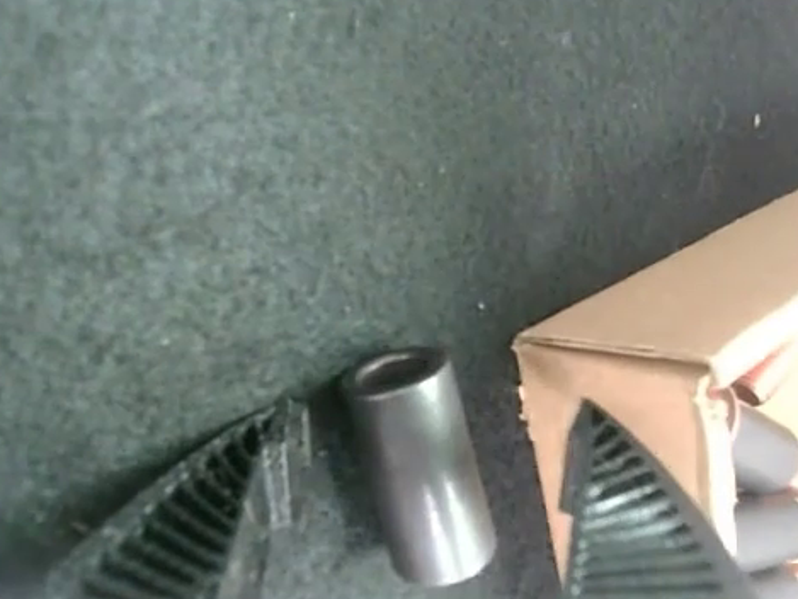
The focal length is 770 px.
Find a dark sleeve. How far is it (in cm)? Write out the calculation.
Location: (422, 473)
Endpoints: (391, 353), (449, 584)
Apparent size = √((449 - 391)² + (584 - 353)²) = 238 px
Real size ≈ 4.0 cm
Depth = focal length · real size / apparent size = 770 · 4.0 / 238 = 12.9 cm
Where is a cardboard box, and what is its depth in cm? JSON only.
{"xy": [696, 322], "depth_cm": 14.9}
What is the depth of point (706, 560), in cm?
9.2
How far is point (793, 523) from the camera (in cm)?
20.9
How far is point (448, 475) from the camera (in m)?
0.13
